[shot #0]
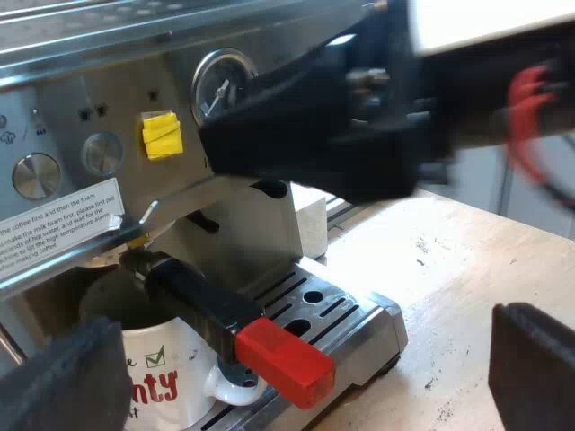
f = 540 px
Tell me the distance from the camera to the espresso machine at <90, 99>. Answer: 0.234 metres
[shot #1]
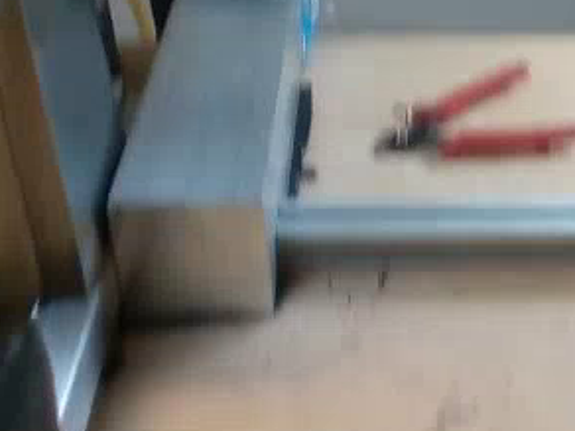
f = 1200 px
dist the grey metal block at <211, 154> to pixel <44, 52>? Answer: 0.129 metres
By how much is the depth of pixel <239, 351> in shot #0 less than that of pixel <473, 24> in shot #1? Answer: 1.182 metres
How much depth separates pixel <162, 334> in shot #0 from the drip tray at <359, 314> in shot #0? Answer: 0.139 metres
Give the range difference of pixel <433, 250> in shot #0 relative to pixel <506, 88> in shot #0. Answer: 0.482 metres
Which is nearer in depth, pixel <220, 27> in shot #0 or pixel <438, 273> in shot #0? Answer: pixel <220, 27> in shot #0
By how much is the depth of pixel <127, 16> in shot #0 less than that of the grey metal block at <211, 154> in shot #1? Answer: 0.391 metres
